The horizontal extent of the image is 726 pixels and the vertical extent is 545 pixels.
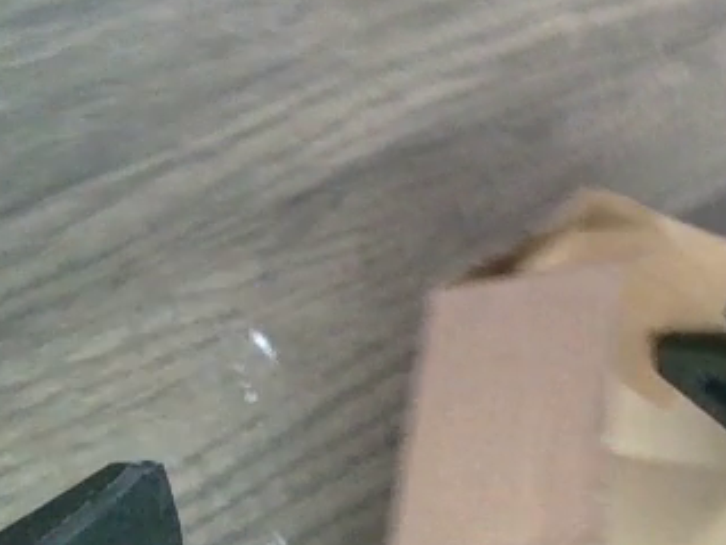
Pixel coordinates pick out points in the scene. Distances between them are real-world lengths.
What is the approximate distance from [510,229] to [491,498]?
0.457 feet

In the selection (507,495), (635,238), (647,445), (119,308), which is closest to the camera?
(507,495)

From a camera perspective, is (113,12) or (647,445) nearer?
(647,445)

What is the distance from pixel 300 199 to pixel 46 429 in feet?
0.358

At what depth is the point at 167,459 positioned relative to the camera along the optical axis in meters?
0.310

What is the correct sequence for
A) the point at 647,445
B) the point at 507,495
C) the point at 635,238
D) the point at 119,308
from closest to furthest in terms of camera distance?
the point at 507,495
the point at 635,238
the point at 647,445
the point at 119,308

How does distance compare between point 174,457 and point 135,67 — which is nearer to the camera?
point 174,457

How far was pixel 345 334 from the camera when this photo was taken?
0.317m

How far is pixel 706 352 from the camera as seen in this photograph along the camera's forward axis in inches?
9.73

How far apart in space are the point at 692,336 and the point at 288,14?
0.190 m

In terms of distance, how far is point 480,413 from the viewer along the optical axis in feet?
0.701

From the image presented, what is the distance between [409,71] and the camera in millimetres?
334

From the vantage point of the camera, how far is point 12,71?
335mm

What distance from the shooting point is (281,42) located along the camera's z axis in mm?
336

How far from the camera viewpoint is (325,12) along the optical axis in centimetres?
33.8

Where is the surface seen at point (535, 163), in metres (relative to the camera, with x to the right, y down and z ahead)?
(0.064, -0.041, 0.327)

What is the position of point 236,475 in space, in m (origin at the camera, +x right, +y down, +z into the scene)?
(-0.040, 0.065, 0.309)

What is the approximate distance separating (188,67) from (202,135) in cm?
2.7

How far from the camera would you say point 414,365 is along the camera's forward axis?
314mm

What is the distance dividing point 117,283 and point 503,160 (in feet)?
0.461

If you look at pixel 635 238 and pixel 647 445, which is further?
pixel 647 445

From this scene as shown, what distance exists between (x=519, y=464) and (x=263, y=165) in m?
0.166

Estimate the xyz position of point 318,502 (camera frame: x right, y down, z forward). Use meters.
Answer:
(-0.013, 0.075, 0.307)
